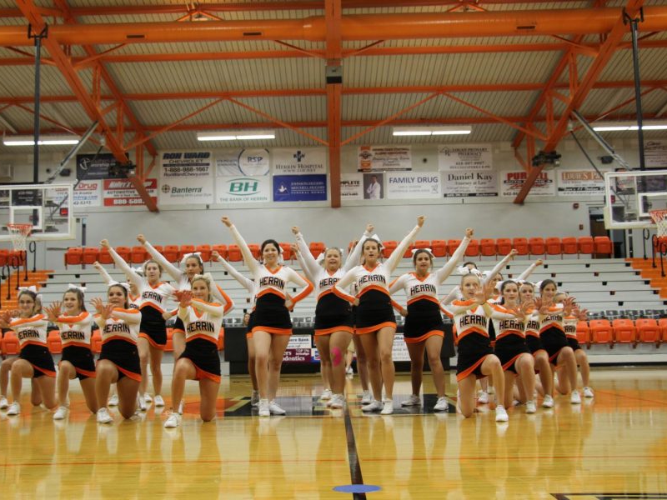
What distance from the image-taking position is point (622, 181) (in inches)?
493

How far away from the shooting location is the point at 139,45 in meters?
17.0

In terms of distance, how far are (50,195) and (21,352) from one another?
4.54 metres

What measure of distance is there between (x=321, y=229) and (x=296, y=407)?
588 inches

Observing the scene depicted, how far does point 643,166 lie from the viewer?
487 inches

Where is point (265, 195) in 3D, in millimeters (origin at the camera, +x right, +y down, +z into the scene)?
(-2362, -1897, 22500)

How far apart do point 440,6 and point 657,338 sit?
942 cm

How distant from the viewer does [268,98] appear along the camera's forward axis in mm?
19989

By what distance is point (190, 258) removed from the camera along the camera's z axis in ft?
24.3

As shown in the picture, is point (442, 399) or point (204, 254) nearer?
point (442, 399)

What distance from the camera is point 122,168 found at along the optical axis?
19.8 meters

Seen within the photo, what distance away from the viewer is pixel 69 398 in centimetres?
935

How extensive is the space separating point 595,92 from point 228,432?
17908mm

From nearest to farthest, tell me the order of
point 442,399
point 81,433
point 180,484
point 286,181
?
1. point 180,484
2. point 81,433
3. point 442,399
4. point 286,181

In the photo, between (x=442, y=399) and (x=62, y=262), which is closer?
(x=442, y=399)

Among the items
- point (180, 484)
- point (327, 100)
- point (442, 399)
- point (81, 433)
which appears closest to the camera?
point (180, 484)

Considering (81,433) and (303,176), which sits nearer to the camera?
(81,433)

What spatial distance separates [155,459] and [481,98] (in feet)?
58.6

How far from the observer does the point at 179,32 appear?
1465 centimetres

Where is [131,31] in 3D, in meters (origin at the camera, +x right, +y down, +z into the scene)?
(-4.59, -4.97, 14.67)

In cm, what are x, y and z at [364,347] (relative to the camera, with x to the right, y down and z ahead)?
(33, 104, 694)

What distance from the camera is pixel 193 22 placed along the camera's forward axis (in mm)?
14675

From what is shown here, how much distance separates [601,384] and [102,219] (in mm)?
17606
